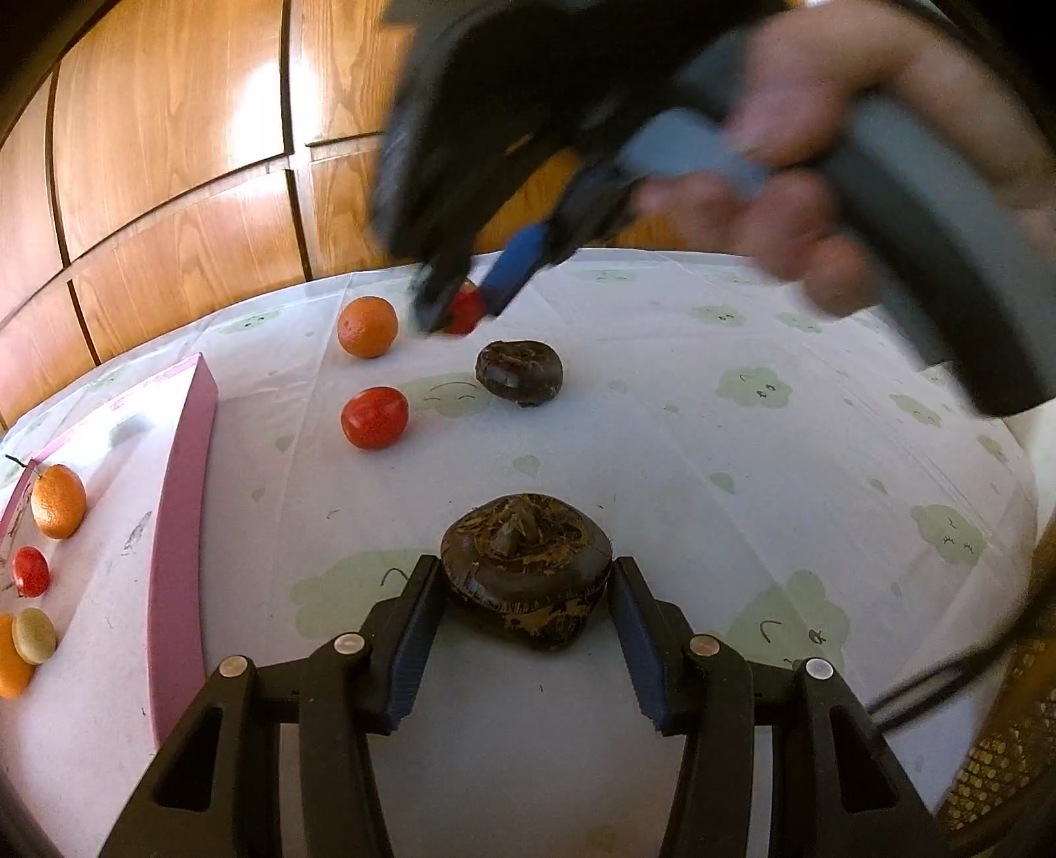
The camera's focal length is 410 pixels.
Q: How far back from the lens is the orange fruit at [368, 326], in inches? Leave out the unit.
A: 8.6
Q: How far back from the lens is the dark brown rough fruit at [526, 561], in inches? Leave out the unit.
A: 3.9
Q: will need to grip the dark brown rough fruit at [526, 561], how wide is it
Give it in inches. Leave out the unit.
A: 1.8
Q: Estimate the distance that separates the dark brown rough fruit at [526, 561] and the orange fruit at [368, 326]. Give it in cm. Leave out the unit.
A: 18.3
